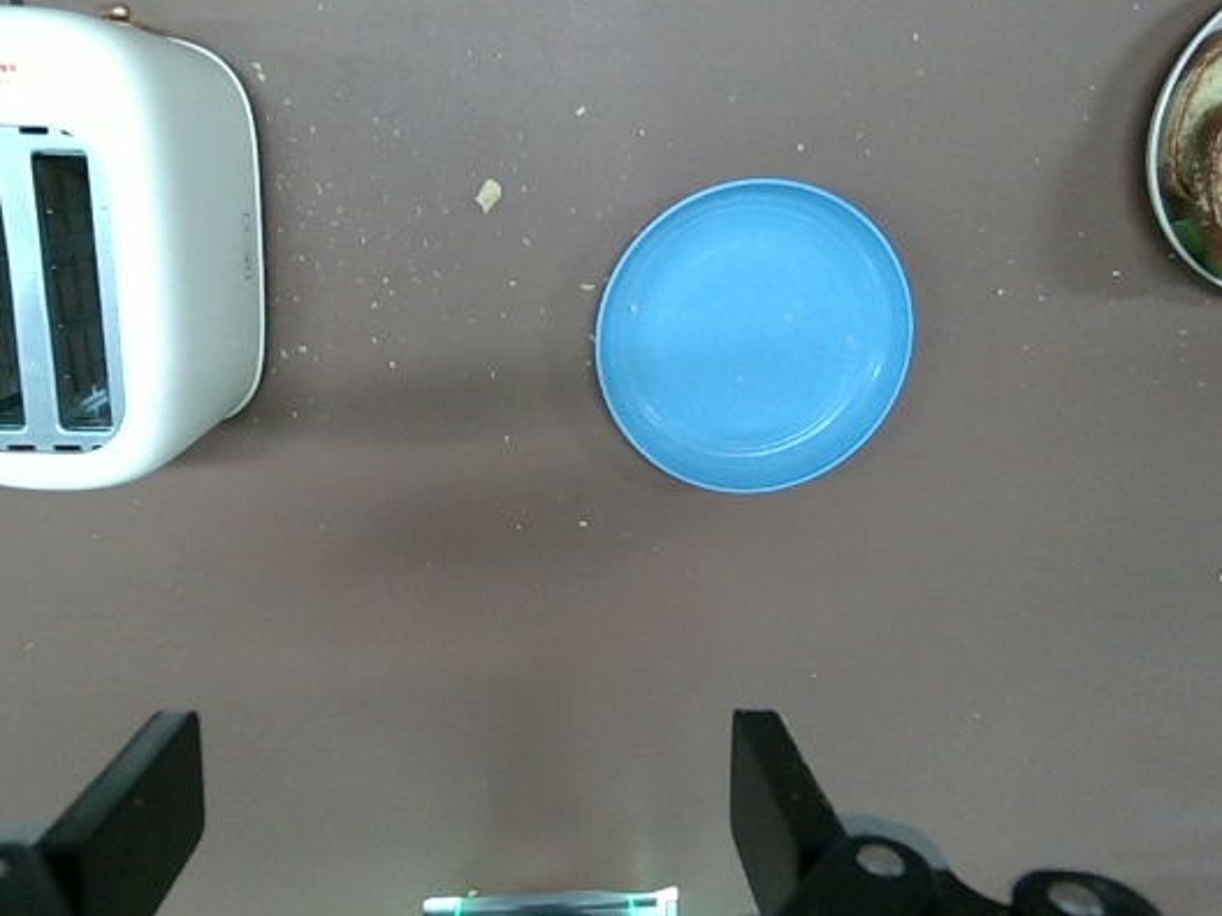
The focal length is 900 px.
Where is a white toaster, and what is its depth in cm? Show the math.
Pixel: (68, 188)
Edges: (54, 10), (90, 486)
Size in the image = sqrt((90 - 54)**2 + (486 - 10)**2) = 477 px
Real size ~ 21.6 cm
Distance = focal length * real size / size in the image = 900 * 21.6 / 477 = 40.8 cm
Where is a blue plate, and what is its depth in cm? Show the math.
Pixel: (754, 323)
Edges: (640, 450), (868, 222)
Size in the image = sqrt((868 - 640)**2 + (450 - 222)**2) = 322 px
Real size ~ 19.7 cm
Distance = focal length * real size / size in the image = 900 * 19.7 / 322 = 55.1 cm
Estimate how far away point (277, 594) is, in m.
0.620
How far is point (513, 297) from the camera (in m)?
0.572
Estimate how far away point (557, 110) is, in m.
0.544
